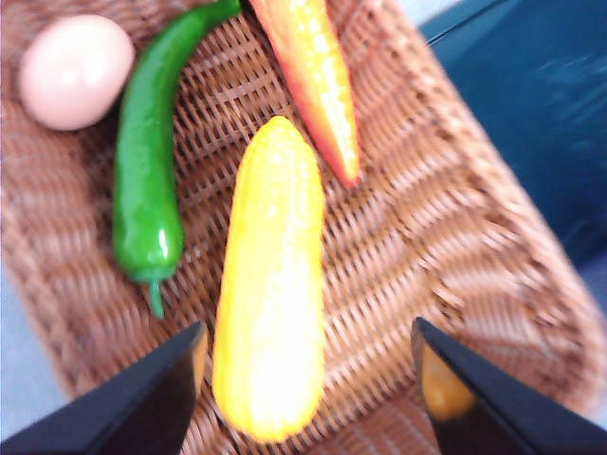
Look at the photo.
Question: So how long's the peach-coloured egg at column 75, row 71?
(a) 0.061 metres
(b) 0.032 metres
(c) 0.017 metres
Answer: a

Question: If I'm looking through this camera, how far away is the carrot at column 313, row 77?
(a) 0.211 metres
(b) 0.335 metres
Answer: a

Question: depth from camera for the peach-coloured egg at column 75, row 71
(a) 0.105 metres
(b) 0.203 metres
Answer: b

